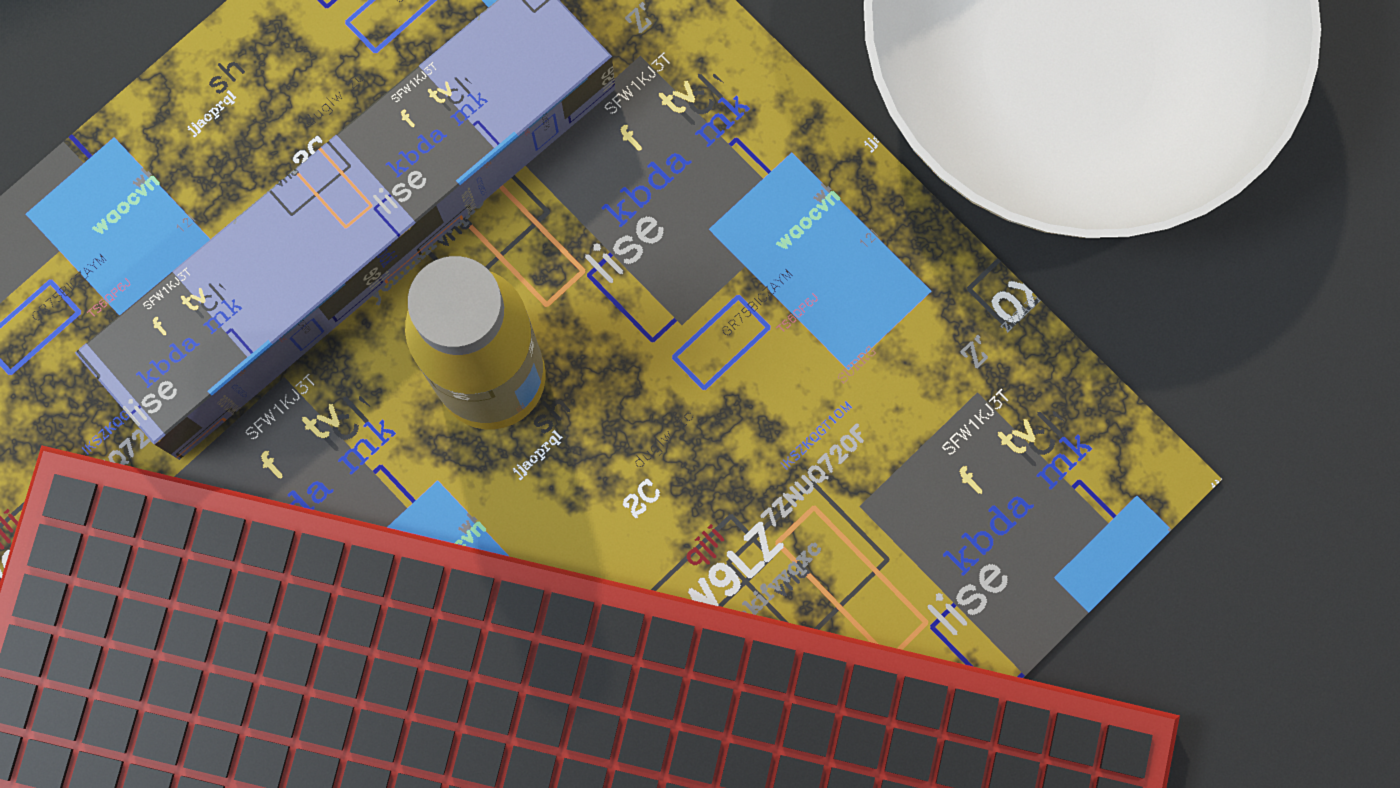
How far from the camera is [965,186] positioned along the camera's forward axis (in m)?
0.719

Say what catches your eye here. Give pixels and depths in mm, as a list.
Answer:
- bottle (474, 343): 631 mm

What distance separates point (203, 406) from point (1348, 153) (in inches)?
17.83

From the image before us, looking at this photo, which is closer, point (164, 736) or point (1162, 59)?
point (164, 736)

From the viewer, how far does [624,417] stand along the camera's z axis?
0.748m

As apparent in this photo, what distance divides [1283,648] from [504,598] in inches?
11.53

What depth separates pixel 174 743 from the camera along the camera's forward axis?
707 mm

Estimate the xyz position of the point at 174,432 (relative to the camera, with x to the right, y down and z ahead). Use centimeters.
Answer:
(-19.2, 1.4, 71.3)

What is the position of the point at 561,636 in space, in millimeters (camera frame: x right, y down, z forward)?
(-51, 89, 715)

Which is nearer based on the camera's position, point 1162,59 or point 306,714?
point 306,714

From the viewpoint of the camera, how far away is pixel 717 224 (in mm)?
763

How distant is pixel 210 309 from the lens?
2.348ft

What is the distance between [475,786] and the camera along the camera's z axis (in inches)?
27.87

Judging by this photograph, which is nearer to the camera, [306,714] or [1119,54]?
[306,714]

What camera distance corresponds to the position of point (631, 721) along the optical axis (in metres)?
0.710

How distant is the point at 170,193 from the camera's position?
0.763 meters

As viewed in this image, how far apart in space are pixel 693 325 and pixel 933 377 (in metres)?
0.095

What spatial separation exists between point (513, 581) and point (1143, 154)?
0.970 feet
